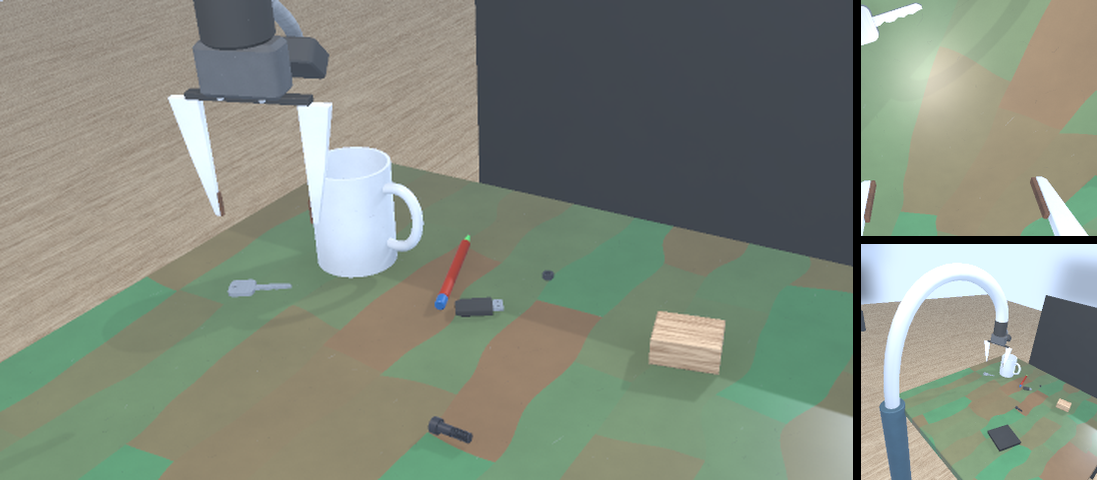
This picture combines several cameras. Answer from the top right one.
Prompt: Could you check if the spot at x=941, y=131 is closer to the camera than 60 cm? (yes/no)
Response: Yes

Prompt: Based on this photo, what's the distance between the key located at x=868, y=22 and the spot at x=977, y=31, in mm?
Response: 74 mm

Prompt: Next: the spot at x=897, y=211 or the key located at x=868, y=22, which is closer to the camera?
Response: The key located at x=868, y=22

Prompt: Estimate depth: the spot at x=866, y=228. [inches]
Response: 12.4 in

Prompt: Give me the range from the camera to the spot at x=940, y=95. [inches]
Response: 8.6 in

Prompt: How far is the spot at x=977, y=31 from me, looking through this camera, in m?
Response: 0.194 m

